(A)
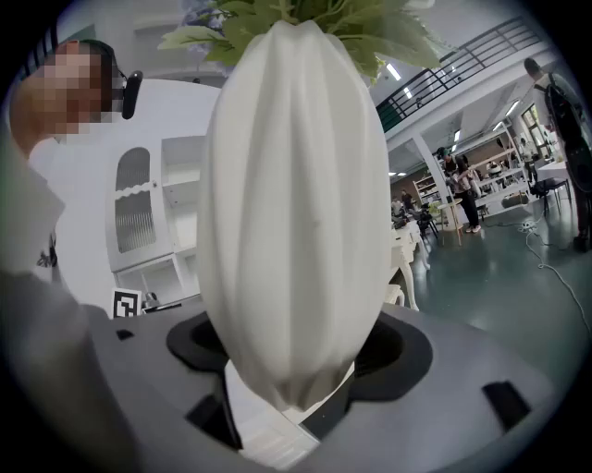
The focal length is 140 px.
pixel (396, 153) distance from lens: 3.114 m
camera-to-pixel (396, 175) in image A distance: 4.616 m
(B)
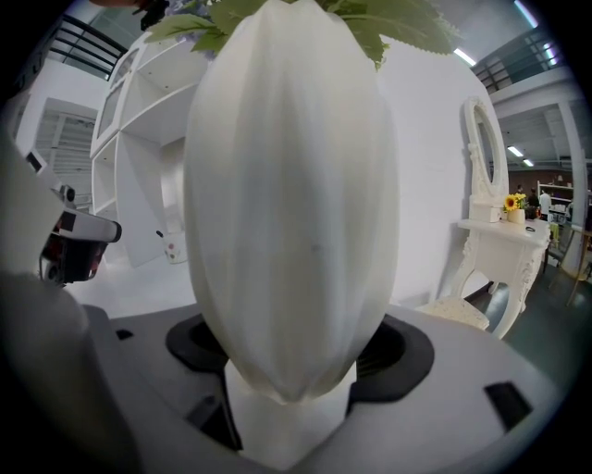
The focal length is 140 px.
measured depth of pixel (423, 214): 0.526 m
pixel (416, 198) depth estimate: 0.511 m
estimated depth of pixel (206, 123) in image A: 0.860 m
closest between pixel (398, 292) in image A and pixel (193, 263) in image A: pixel (193, 263) in image A
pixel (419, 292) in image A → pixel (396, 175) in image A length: 4.738 m
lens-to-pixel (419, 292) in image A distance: 1.764 m
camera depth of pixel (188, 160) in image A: 0.709 m
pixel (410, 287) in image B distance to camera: 0.612 m
